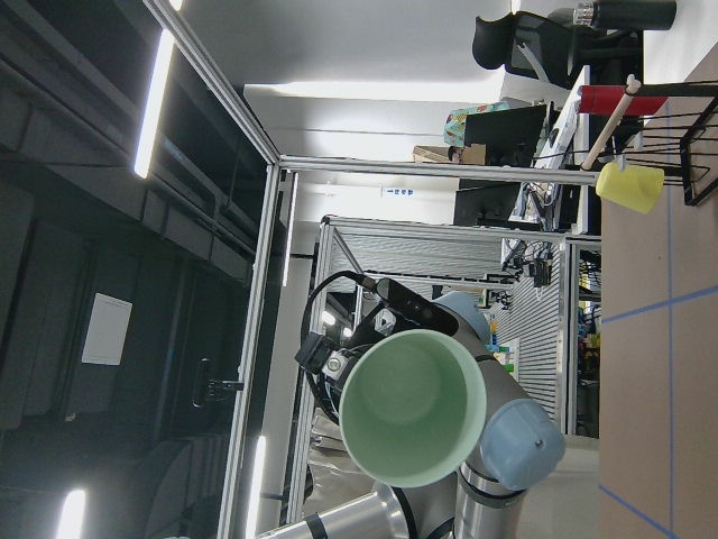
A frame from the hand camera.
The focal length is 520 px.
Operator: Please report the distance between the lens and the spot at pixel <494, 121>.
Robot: 2.24 m
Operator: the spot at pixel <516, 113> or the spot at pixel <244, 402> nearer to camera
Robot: the spot at pixel <244, 402>
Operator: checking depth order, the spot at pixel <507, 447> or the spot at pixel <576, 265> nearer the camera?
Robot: the spot at pixel <507, 447>
